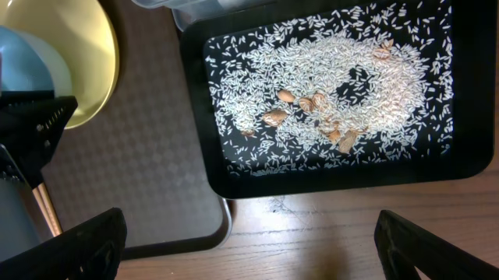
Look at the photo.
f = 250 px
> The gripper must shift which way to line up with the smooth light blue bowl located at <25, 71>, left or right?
Left, judging by the image.
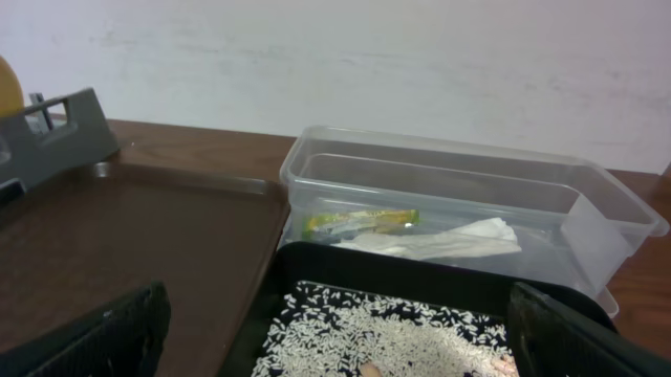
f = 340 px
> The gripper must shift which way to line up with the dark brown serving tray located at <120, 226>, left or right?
Left, judging by the image.
